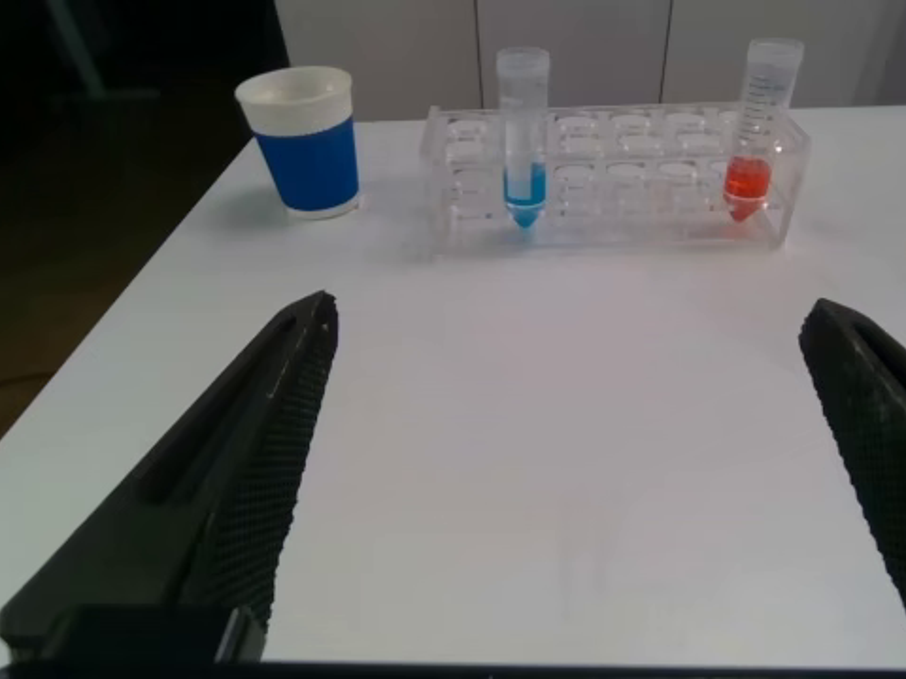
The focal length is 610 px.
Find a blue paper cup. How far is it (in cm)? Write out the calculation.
Pixel: (302, 168)
Edge pixels: (292, 69), (303, 218)
Size in pixels = √((303 - 292)² + (218 - 69)²) = 149 px
Real size ≈ 10.8 cm
Distance = focal length · real size / size in pixels = 610 · 10.8 / 149 = 44.2 cm
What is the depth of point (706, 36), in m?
1.22
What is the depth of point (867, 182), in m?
0.48
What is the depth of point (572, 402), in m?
0.31
